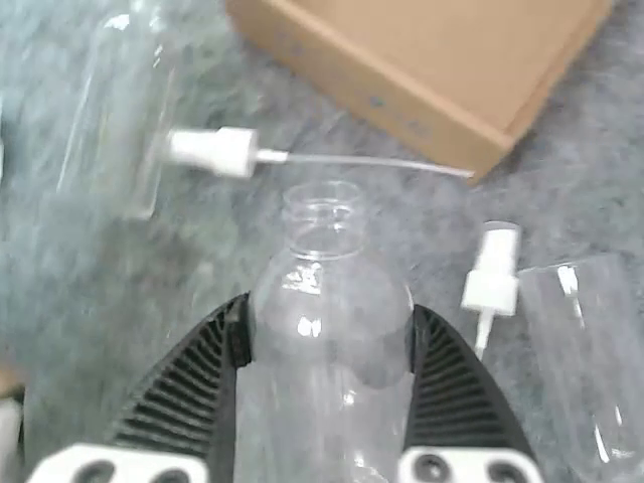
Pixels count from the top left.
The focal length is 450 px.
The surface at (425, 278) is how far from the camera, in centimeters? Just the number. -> 22.9
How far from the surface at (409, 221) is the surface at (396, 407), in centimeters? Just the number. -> 12.8
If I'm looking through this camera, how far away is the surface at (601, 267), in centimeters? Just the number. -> 23.0
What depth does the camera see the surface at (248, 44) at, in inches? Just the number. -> 9.9
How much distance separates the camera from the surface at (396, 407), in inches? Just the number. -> 4.8
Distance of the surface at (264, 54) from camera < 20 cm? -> no
